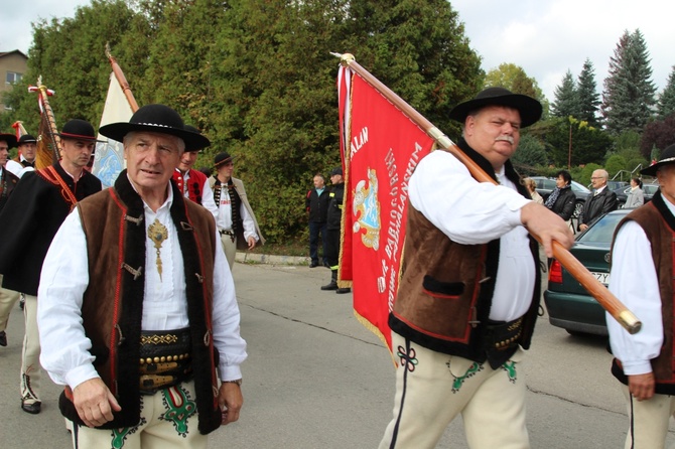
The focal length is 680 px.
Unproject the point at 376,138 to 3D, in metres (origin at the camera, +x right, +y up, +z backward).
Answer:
(0.24, 0.53, -4.18)

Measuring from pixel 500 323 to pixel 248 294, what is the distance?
7.72 metres

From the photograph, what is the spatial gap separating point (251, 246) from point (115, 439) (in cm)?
574

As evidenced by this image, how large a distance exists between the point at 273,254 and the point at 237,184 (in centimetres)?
622

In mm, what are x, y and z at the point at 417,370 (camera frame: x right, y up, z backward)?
(348, -637, -2955)

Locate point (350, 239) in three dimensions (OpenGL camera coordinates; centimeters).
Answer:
(8, -10, -450)

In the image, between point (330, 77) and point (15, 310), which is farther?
point (330, 77)

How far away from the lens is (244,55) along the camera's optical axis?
50.9ft

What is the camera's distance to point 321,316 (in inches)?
343

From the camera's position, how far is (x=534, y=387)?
18.9ft

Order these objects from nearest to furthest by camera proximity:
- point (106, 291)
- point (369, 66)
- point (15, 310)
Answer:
point (106, 291) < point (15, 310) < point (369, 66)

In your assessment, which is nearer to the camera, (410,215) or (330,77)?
(410,215)

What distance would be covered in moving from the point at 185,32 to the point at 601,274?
14351mm

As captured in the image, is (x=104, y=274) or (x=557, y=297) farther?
(x=557, y=297)

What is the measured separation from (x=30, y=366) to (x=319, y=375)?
2357 mm

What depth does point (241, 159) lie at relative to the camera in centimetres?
1538

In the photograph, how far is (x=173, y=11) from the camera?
61.5 ft

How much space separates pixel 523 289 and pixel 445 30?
13.1 meters

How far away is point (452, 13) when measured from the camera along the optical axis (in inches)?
607

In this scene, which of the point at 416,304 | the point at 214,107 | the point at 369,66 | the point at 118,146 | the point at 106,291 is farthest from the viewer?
the point at 214,107

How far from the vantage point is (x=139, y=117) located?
104 inches

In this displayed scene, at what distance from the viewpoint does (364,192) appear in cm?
429

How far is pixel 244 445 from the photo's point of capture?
4.50 metres
